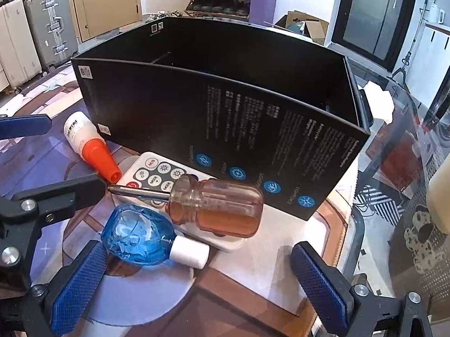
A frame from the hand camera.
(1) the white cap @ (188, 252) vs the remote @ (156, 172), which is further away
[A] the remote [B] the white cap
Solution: [A] the remote
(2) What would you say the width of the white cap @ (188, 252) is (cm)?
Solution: 1.8 cm
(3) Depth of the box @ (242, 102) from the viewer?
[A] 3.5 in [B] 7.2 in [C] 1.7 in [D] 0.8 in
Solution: [A] 3.5 in
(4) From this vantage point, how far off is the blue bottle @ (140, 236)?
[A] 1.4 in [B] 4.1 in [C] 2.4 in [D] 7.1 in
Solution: [B] 4.1 in
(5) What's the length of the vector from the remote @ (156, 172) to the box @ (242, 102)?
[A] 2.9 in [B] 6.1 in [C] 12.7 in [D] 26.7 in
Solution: [A] 2.9 in
